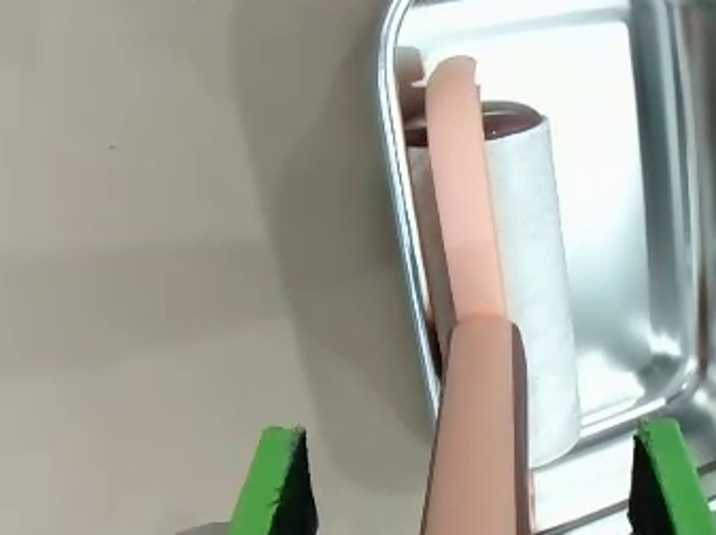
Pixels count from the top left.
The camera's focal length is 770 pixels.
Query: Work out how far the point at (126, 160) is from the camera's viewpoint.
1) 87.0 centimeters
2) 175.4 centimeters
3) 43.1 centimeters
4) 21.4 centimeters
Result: 4)
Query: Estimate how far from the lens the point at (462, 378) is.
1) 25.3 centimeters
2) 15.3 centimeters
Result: 2)
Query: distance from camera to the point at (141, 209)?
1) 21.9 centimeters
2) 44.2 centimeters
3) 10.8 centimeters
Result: 1)
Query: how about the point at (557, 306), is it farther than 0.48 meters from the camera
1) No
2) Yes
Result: 1)
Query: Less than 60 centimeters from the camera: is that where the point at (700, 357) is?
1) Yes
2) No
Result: 1)
